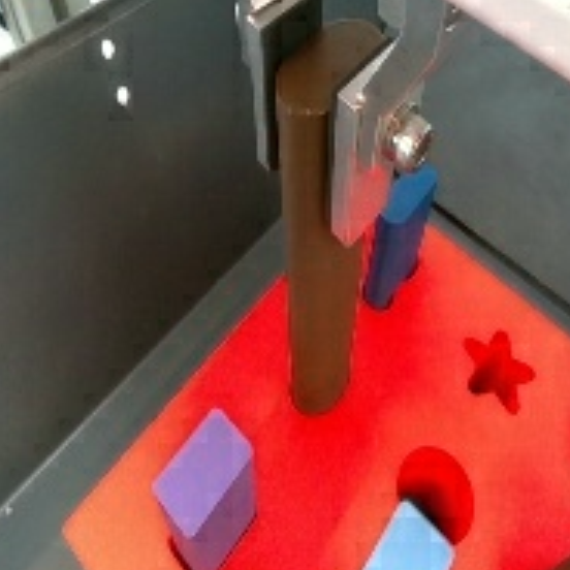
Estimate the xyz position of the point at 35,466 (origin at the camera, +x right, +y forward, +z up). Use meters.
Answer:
(-0.140, 0.276, -0.077)

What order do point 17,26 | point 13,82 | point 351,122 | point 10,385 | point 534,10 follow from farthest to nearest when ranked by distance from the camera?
point 17,26, point 10,385, point 13,82, point 351,122, point 534,10

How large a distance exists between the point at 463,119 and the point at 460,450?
8.05 inches

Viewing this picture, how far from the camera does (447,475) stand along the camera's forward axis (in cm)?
23.6

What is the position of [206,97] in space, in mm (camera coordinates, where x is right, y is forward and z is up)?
(-47, 288, 84)

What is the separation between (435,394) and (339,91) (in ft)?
0.526

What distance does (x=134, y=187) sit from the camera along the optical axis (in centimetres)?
27.2

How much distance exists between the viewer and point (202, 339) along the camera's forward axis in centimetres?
31.7

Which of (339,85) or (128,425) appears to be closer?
(339,85)

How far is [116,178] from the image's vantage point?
0.262 meters

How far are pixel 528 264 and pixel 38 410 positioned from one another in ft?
1.060

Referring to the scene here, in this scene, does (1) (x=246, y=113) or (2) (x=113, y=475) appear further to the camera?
(1) (x=246, y=113)

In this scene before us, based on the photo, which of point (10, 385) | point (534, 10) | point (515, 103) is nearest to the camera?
point (534, 10)

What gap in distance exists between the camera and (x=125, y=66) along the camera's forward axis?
24.8 centimetres

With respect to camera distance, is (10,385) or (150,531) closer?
(150,531)

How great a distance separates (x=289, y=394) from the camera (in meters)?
0.247

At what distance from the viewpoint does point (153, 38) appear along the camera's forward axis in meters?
0.253

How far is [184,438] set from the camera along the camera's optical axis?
23.5cm

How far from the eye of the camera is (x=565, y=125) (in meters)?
0.322

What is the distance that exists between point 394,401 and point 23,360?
0.193m

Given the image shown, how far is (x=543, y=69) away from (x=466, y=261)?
0.430 feet

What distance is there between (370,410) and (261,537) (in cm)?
7.0

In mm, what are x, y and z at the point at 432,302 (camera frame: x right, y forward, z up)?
(84, 274, -7)
